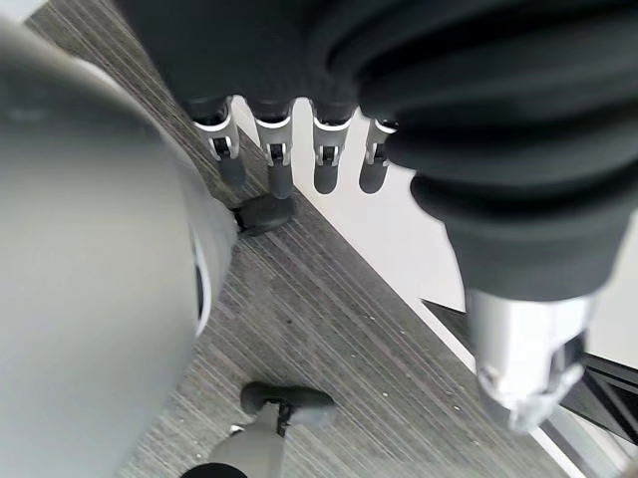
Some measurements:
In this image, the depth of the surface at 419,186 is roughly 6.6cm.
The surface at 590,37 sits 3.3cm from the camera.
Relative to the camera, the surface at 323,253 sits at a depth of 61.6cm.
In this photo, of the surface at 503,403 and the surface at 217,105, the more distant one is the surface at 217,105.
The depth of the surface at 434,203 is 6.1cm.
The surface at 345,23 appears at a camera distance of 4.7cm.
